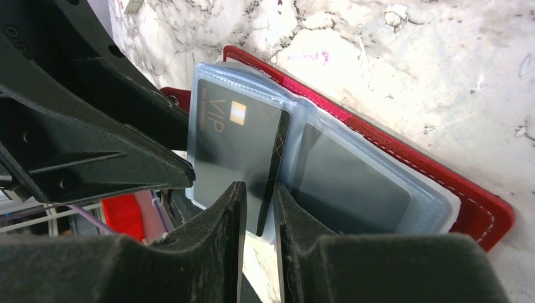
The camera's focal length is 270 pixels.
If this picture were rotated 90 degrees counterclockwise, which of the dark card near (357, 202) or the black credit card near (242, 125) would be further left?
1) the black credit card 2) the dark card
1)
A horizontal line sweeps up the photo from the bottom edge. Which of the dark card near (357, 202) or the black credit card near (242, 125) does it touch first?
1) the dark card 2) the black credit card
1)
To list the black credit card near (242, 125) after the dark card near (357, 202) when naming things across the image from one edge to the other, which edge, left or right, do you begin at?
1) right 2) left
1)
